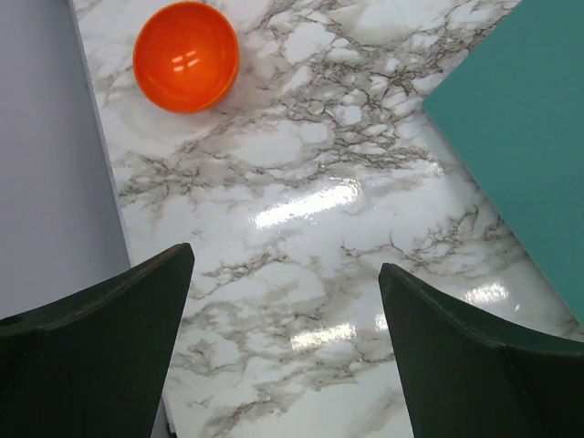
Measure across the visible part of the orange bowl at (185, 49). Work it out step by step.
Real size ~ 11.1 cm
Edge pixels: (133, 57), (238, 57)
Size in pixels = 238 - 133 = 105 px
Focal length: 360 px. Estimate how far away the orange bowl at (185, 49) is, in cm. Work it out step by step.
Distance from the camera = focal length * real size / size in pixels = 360 * 11.1 / 105 = 38.1 cm
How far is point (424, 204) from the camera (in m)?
0.382
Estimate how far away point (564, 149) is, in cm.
27.7
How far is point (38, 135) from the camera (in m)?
0.380
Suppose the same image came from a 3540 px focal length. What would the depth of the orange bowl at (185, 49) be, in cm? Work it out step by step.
Distance from the camera = focal length * real size / size in pixels = 3540 * 11.1 / 105 = 374.2 cm
